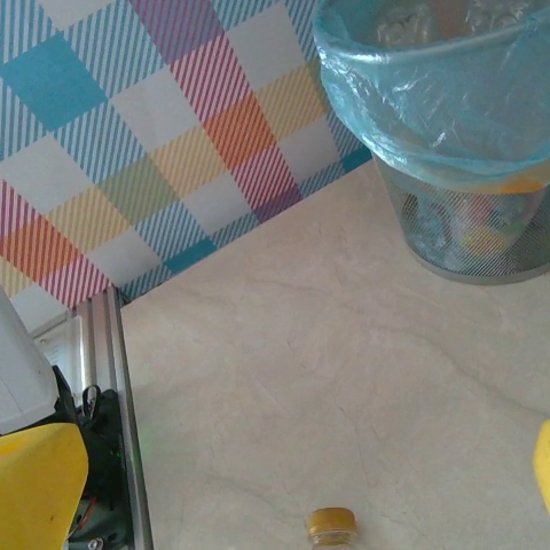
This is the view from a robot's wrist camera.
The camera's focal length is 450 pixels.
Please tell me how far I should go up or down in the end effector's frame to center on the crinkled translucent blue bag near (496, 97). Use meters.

up 0.047 m

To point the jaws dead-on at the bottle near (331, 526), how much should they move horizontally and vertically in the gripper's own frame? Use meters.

right 0.023 m and down 0.285 m

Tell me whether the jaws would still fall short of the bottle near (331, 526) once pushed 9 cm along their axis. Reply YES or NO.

YES

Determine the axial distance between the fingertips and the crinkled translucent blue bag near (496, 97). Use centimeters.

approximately 25.8 cm

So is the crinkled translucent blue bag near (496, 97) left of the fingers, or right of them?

right

